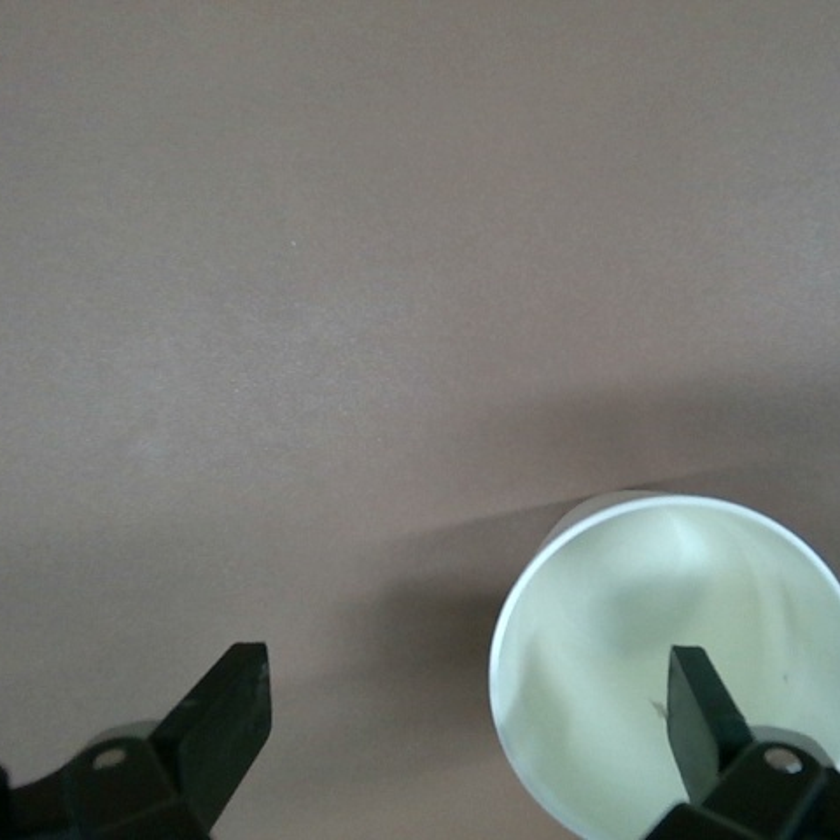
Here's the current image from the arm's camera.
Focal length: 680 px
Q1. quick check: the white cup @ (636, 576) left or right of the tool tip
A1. Right.

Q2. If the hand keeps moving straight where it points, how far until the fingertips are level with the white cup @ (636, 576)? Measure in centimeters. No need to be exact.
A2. About 6cm.

